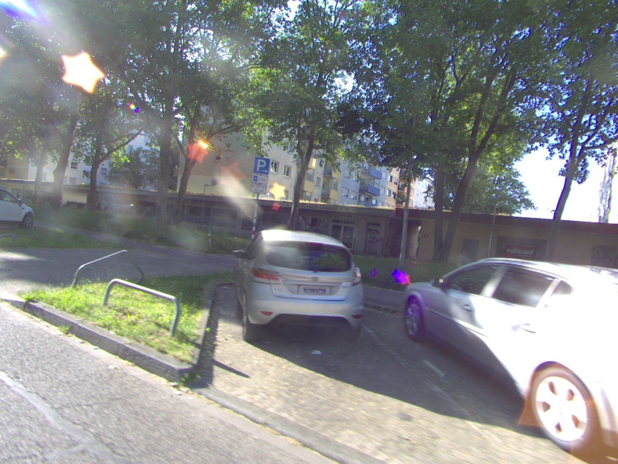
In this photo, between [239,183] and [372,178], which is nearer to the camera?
[239,183]

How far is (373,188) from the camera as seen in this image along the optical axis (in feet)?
208

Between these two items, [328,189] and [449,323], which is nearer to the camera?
[449,323]

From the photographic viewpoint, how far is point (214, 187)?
143 ft

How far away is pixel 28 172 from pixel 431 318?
258ft

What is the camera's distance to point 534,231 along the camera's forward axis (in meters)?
25.1

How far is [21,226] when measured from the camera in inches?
638

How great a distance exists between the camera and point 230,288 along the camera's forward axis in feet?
28.0

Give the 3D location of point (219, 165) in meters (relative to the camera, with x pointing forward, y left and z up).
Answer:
(43.35, 10.05, 7.16)

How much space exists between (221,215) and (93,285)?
4169 cm

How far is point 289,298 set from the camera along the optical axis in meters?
4.74

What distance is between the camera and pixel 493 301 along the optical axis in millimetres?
4141

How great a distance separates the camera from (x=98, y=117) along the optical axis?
99.9ft

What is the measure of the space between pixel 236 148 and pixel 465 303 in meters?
40.0

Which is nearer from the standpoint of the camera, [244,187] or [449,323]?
[449,323]

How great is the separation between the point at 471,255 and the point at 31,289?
26219 mm

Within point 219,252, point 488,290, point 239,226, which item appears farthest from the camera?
point 239,226

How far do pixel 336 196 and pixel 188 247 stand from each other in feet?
128

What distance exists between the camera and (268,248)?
4.96 meters

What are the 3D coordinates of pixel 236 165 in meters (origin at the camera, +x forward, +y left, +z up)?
(41.93, 7.78, 6.89)

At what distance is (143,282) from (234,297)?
1.77 meters

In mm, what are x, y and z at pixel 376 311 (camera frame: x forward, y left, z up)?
(7737, -1393, -1568)

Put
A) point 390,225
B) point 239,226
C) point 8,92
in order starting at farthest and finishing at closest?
point 239,226 > point 390,225 > point 8,92
